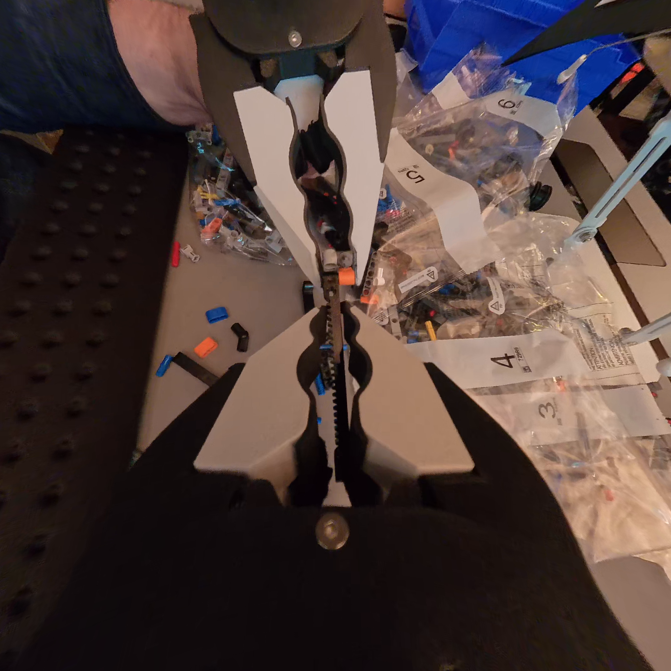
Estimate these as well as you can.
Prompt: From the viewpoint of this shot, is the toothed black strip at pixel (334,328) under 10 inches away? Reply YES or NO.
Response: YES

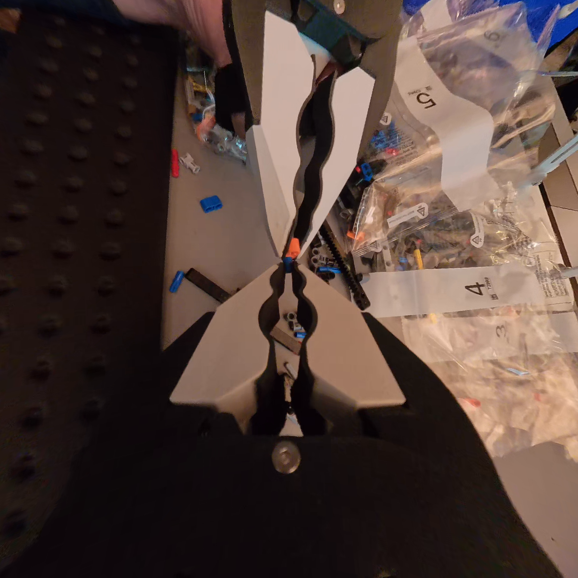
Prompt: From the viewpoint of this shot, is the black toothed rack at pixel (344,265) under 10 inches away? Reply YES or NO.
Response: YES

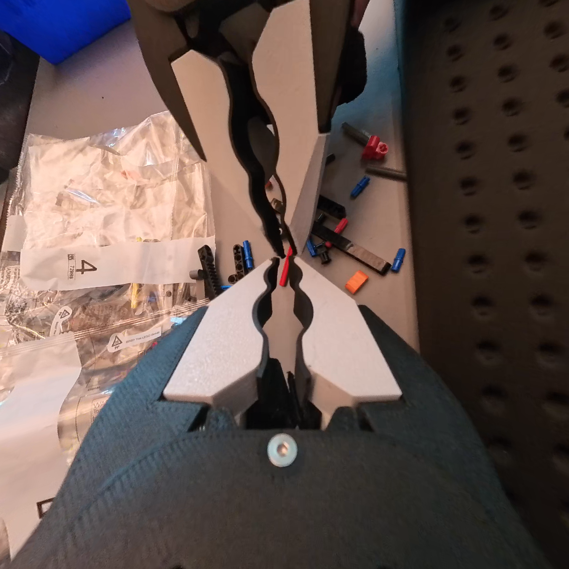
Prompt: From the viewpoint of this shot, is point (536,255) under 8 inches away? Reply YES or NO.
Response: YES

